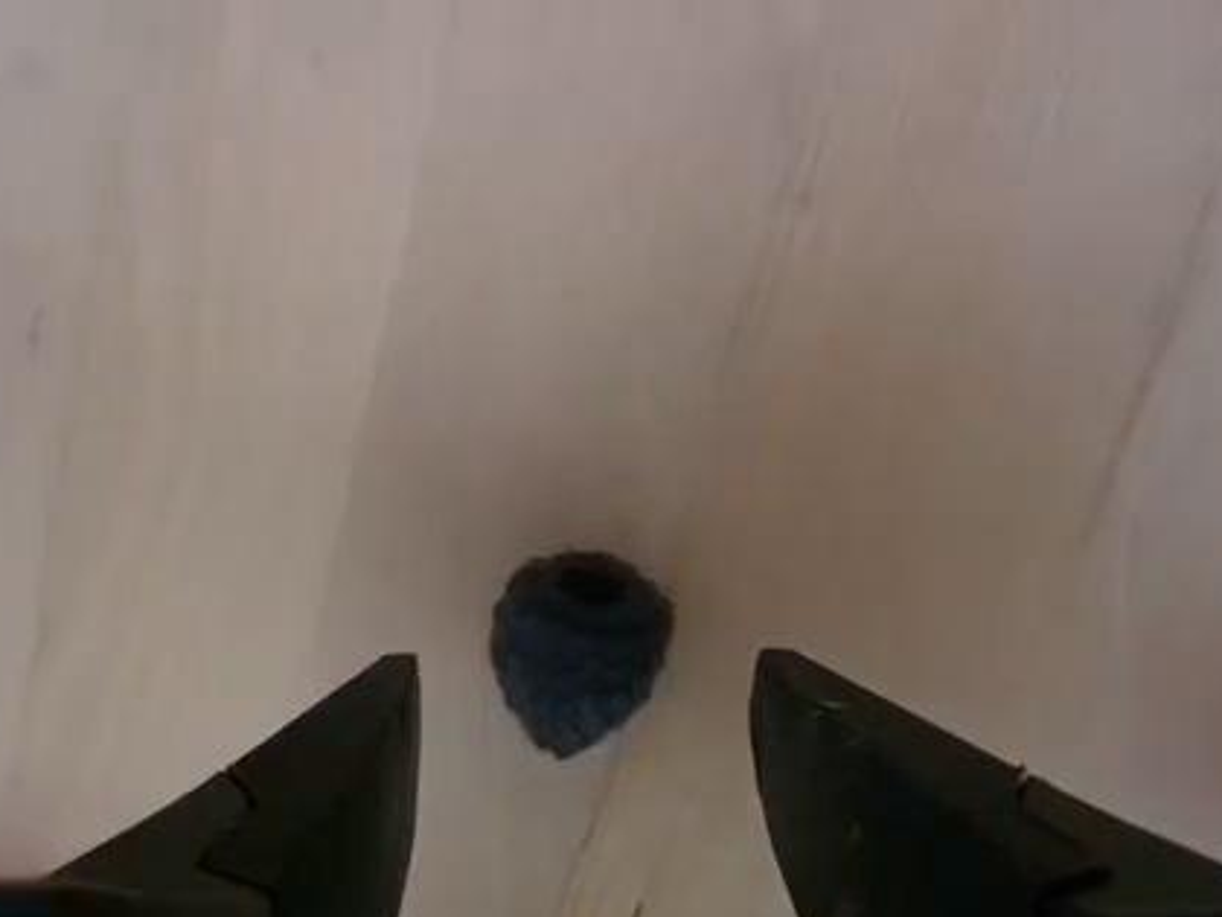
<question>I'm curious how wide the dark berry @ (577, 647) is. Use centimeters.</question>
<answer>It measures about 2.2 centimeters.</answer>
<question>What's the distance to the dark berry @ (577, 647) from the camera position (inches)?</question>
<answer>Roughly 4.5 inches.</answer>
